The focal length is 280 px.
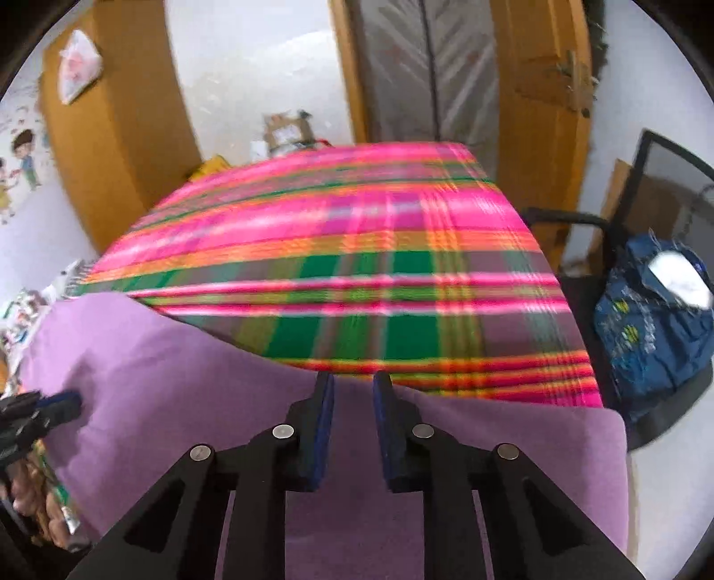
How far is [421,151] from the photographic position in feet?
1.55

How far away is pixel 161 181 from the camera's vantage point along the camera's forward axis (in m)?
1.06

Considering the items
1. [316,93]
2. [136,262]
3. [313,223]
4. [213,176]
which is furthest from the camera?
[316,93]

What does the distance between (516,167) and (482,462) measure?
1376 millimetres

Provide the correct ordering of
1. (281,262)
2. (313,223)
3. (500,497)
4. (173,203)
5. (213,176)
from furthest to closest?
(213,176), (173,203), (313,223), (281,262), (500,497)

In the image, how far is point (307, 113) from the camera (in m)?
1.14

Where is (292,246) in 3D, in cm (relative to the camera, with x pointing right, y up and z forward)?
(-6.4, 5.9, 26.9)

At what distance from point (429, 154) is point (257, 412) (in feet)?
1.68

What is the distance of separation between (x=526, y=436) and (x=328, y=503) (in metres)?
0.10

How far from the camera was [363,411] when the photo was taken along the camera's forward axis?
0.13 metres

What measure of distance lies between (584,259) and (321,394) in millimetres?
1203

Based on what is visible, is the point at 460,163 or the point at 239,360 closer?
the point at 239,360

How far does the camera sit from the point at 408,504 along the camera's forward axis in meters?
0.10

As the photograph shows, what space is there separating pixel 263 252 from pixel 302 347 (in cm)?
13.7

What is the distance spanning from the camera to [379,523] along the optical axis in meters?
0.09

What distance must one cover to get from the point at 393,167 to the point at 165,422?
44.8 centimetres

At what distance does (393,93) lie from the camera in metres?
1.22

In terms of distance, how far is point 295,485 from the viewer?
6.2 cm

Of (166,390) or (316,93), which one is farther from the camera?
(316,93)

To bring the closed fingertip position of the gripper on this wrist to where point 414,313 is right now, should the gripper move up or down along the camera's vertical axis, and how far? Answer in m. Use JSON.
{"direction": "up", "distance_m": 0.031}

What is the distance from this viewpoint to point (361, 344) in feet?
0.57

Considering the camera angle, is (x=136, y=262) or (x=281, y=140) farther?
(x=281, y=140)

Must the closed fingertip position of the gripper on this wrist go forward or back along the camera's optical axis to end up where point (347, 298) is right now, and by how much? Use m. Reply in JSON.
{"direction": "forward", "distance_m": 0.075}

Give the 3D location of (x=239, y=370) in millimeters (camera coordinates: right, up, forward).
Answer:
(-69, -38, 151)

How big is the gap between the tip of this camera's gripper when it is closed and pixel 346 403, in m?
0.01

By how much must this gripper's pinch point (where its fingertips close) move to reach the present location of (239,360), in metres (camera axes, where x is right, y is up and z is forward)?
(-0.072, 0.003, 0.025)

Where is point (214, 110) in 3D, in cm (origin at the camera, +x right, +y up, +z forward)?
(-80.7, 111.9, 112.4)
